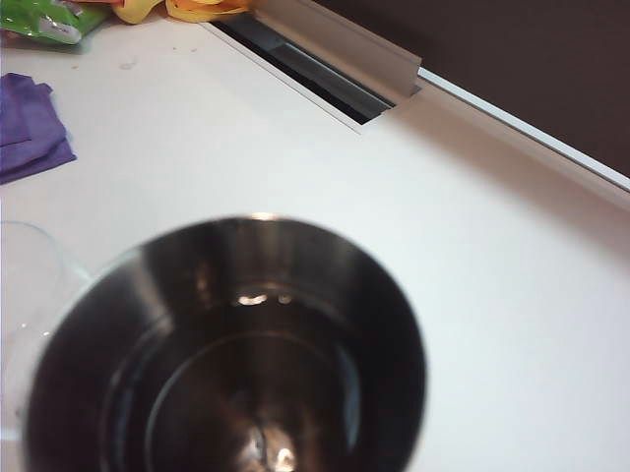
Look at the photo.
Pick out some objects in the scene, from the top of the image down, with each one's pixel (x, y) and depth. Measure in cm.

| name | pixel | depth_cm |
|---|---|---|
| green plastic bag | [65, 22] | 61.2 |
| purple cloth | [44, 128] | 52.3 |
| purple cloth | [14, 129] | 52.0 |
| purple cloth | [61, 153] | 50.3 |

